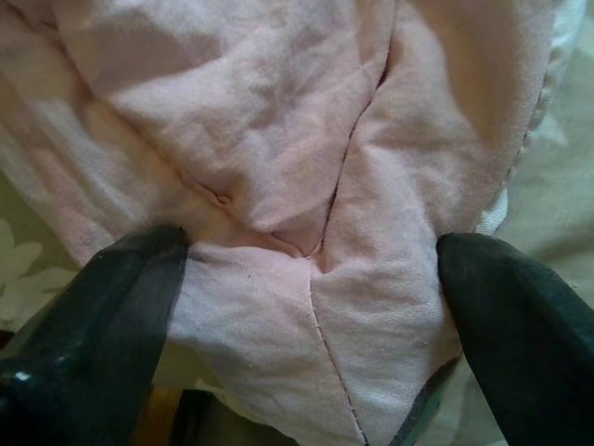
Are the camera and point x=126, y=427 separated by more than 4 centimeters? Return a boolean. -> true
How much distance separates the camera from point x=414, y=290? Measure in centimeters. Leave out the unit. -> 9.1
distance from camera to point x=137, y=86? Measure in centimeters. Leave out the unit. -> 8.2
